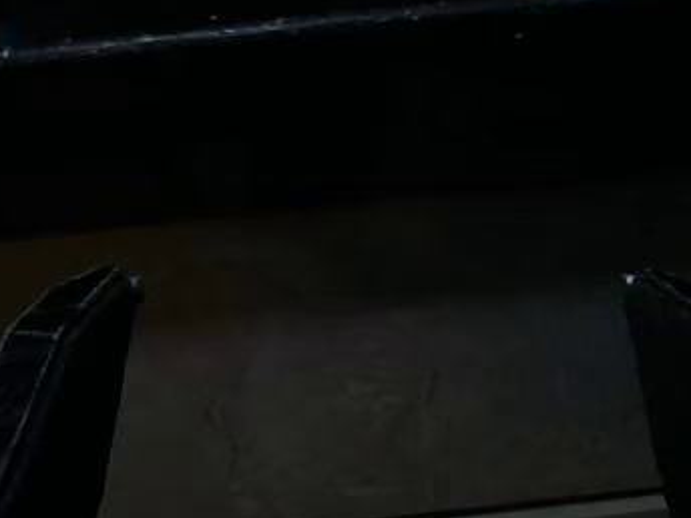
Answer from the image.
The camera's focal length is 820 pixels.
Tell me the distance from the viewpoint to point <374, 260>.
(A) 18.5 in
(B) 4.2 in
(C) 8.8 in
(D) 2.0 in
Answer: C
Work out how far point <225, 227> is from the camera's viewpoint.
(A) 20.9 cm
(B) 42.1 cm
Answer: A
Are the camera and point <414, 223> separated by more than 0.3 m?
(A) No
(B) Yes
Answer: A
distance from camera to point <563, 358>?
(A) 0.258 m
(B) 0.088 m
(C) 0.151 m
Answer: A
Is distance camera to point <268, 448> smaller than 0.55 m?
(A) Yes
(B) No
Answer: A
